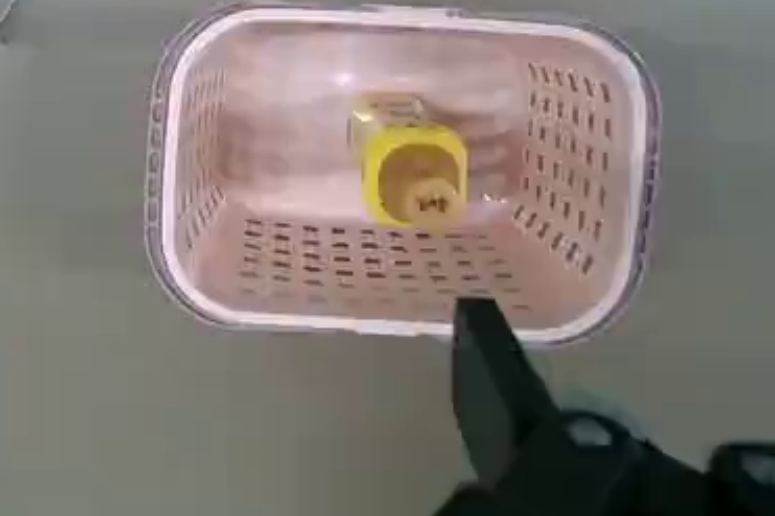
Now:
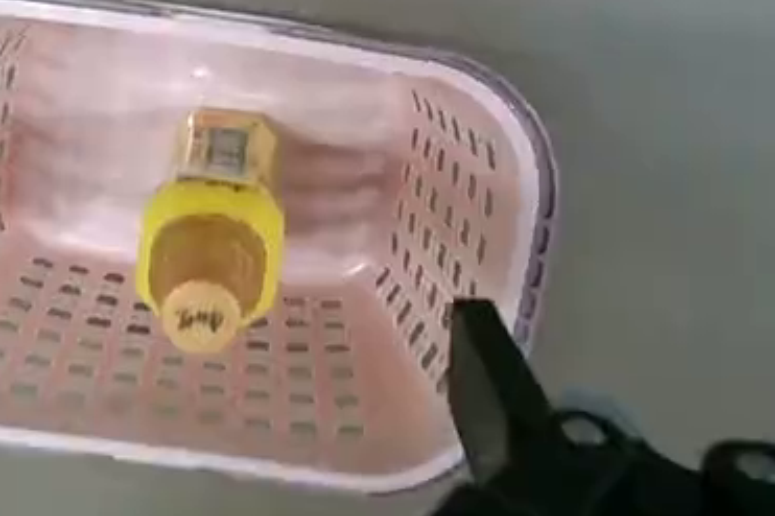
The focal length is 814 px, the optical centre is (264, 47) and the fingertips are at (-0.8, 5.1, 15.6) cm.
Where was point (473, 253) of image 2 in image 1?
[598, 168]
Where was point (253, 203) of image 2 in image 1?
[442, 135]
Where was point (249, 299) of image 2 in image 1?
[459, 193]
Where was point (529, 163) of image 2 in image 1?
[638, 91]
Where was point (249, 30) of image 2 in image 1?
[432, 14]
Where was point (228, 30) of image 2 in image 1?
[419, 17]
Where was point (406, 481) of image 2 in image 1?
[576, 329]
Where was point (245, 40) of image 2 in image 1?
[428, 22]
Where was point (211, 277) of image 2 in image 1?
[435, 177]
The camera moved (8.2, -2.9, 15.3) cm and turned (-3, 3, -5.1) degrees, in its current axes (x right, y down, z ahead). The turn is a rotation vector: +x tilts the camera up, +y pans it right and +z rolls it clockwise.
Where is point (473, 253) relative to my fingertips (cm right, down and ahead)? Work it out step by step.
Same point in image 1: (598, 168)
Lens distortion: small
With the camera's turn undone = (598, 168) rotated by (3, -3, 5.1) degrees = (537, 149)
Parallax in y = 149 - 253 = -104 px
Pixels from centre = 149 - 47 = 102 px
Depth = (focal length × move down - pixels from centre × move ahead) / parallax = (814 × (-2.9) - 102 × 15.3) / (-104) = (-2360.6 - 1560.6) / (-104) = -3921.2 / (-104) = 37.7 cm
Right of the camera = (x - centre x) × depth / focal length = (473 - 264) × 37.7 / 814 = 9.7 cm
Down from the camera = (y - centre y) × depth / focal length = (253 - 47) × 37.7 / 814 = 9.5 cm
Offset = (right, down, depth) - fingertips = (9.7, 9.5, 37.7) - (-0.8, 5.1, 15.6) = (10.5, 4.4, 22.1) cm
Would the fingertips close on that exact spot? no
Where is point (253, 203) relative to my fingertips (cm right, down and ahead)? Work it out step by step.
Same point in image 1: (442, 135)
Lens distortion: small
With the camera's turn undone = (442, 135) rotated by (3, -3, 5.1) degrees = (391, 105)
Parallax in x = 391 - 253 = 138 px
Pixels from centre = 391 - 264 = 127 px
Depth = (focal length × move right - pixels from centre × move ahead) / parallax = (814 × 8.2 - 127 × 15.3) / 138 = (6674.8 - 1943.1) / 138 = 4731.7 / 138 = 34.3 cm
Right of the camera = (x - centre x) × depth / focal length = (253 - 264) × 34.3 / 814 = -0.5 cm
Down from the camera = (y - centre y) × depth / focal length = (203 - 47) × 34.3 / 814 = 6.6 cm
Offset = (right, down, depth) - fingertips = (-0.5, 6.6, 34.3) - (-0.8, 5.1, 15.6) = (0.3, 1.5, 18.7) cm
Would the fingertips close on that exact spot? no
